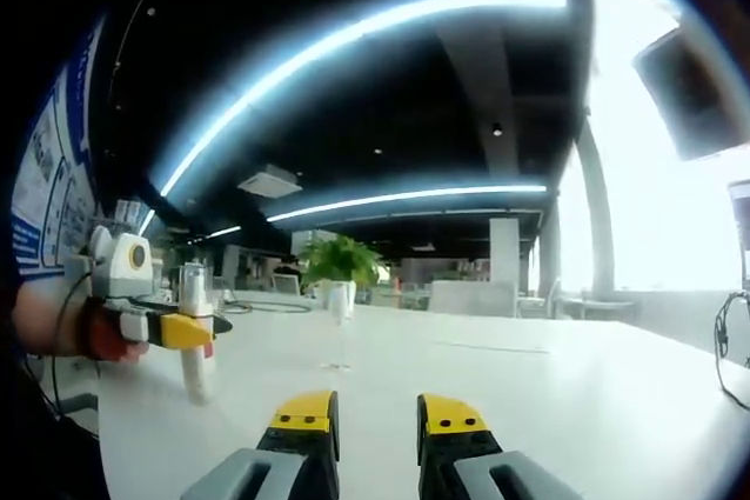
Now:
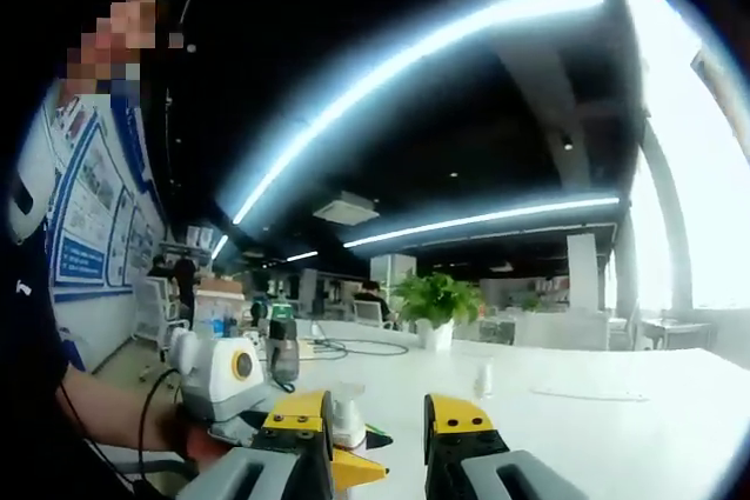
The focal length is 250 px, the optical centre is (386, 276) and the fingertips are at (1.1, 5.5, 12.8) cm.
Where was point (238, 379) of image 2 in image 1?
[133, 268]
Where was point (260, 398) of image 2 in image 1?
[148, 291]
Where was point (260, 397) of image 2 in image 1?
[148, 290]
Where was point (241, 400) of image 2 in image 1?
[133, 286]
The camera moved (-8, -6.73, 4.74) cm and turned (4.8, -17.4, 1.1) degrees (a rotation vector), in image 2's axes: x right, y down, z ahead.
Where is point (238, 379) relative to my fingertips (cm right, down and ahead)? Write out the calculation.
Match in image 1: (133, 268)
Lens distortion: too large to triangulate
Estimated depth ≈ 16.9 cm
Right of the camera ≈ -12.4 cm
Down from the camera ≈ 8.6 cm
From the fingertips = (right, down, depth) - fingertips = (-12.4, 8.6, 16.9) - (1.1, 5.5, 12.8) = (-13.5, 3.1, 4.1) cm
Between the fingers? no
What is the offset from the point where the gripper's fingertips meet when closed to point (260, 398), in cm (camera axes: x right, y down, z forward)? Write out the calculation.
Match in image 1: (148, 291)
Lens distortion: too large to triangulate
Estimated depth ≈ 19.8 cm
Right of the camera ≈ -12.1 cm
Down from the camera ≈ 11.7 cm
From the fingertips = (right, down, depth) - fingertips = (-12.1, 11.7, 19.8) - (1.1, 5.5, 12.8) = (-13.2, 6.2, 7.0) cm
Between the fingers? no
